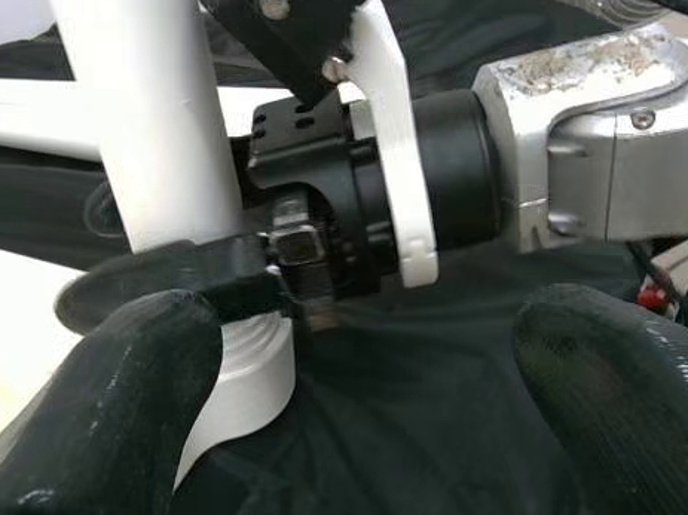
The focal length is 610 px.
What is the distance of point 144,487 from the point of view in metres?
0.065

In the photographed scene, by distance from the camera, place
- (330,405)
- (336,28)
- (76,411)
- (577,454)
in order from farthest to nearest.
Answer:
(330,405) → (336,28) → (577,454) → (76,411)

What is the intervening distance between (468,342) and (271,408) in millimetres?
82

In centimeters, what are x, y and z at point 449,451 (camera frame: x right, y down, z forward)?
(3.5, 6.5, 20.0)

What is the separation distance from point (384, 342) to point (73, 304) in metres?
0.125

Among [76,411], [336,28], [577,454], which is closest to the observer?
[76,411]

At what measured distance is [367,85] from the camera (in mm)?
147

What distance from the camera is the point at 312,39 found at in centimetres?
13.7

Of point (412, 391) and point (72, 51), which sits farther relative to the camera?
point (412, 391)

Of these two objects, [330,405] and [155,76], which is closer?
[155,76]

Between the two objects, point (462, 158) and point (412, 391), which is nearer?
point (462, 158)

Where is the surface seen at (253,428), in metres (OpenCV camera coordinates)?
(-0.032, 0.061, 0.213)

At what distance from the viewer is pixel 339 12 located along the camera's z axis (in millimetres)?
132

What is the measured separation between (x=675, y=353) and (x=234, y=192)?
0.135 meters

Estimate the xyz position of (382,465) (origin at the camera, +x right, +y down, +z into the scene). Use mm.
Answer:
(13, 68, 197)

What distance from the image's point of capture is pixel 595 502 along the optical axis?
3.14 inches

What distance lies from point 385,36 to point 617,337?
93mm

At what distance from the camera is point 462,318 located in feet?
0.826

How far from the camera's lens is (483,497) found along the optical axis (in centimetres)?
18.6

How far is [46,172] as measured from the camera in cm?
38.6

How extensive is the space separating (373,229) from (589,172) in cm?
5.7

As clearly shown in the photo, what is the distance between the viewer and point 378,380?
0.229 metres
